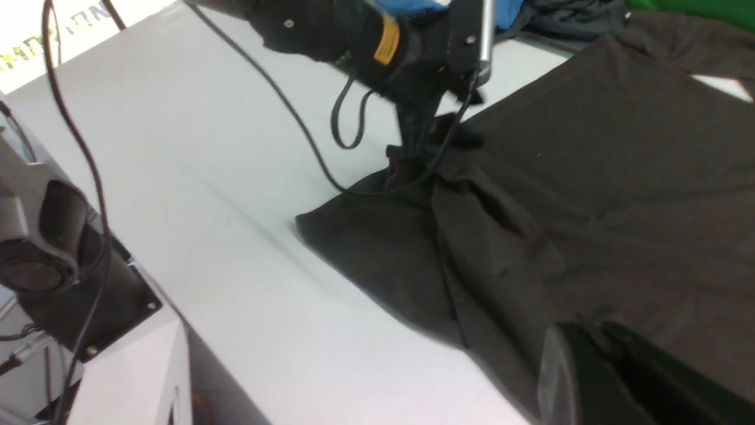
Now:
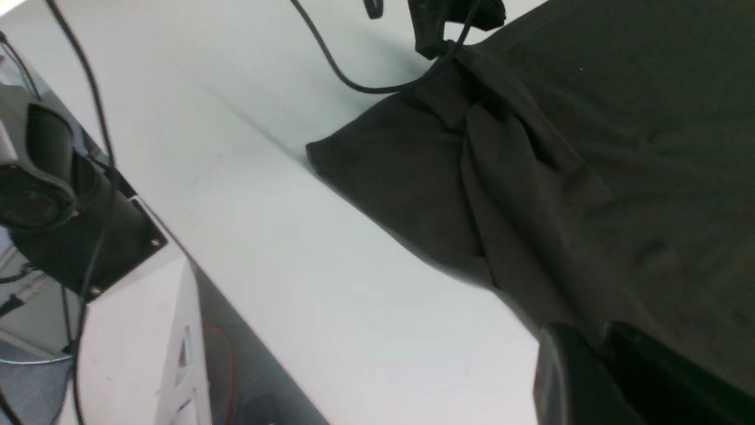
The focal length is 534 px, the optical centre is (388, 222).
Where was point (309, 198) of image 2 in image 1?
[297, 264]
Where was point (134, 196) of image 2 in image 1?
[132, 262]
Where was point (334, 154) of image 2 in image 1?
[320, 225]
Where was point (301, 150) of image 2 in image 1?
[291, 220]
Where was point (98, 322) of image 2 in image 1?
[93, 381]
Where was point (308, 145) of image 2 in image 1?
[297, 217]
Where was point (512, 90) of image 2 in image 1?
[480, 171]
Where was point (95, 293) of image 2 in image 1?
[92, 353]
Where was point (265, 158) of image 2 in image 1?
[257, 228]
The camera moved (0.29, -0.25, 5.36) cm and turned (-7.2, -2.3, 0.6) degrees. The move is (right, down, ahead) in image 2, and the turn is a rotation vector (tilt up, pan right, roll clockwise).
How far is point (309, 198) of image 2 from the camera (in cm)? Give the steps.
In image 1: (297, 264)
Lens distortion: small
With the camera's turn undone = (297, 264) rotated by (7.2, 2.3, -0.6) degrees = (319, 198)
Parallax in x = 319 - 309 = 10 px
Pixels from centre = 319 - 388 = -69 px
Depth = (focal length · move right - pixels from centre · move ahead) / parallax = (534 · 0.29 - (-69) · 5.36) / 10 = (154.86 - (-369.84)) / 10 = 524.7 / 10 = 52.5 cm
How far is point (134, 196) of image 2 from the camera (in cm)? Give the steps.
In image 1: (132, 262)
Lens distortion: small
With the camera's turn undone = (132, 262) rotated by (7.2, 2.3, -0.6) degrees = (158, 197)
Parallax in x = 158 - 134 = 24 px
Pixels from centre = 158 - 388 = -230 px
Depth = (focal length · move right - pixels from centre · move ahead) / parallax = (534 · 0.29 - (-230) · 5.36) / 24 = (154.86 - (-1232.8)) / 24 = 1387.66 / 24 = 57.8 cm
